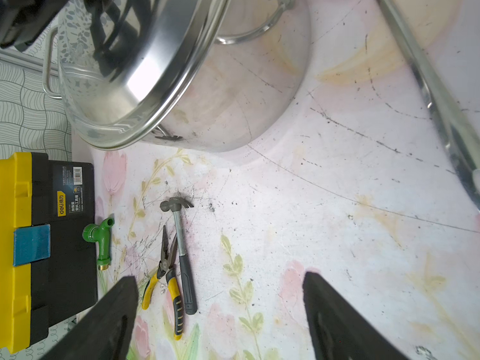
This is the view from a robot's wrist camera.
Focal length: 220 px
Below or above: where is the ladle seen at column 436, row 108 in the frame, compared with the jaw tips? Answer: Above.
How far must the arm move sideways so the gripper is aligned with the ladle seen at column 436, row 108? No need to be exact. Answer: Right 7 inches.
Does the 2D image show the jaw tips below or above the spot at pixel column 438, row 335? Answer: Above.
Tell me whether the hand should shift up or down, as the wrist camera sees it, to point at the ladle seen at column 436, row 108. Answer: Up.
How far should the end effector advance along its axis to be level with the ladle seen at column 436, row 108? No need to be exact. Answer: 5 inches.
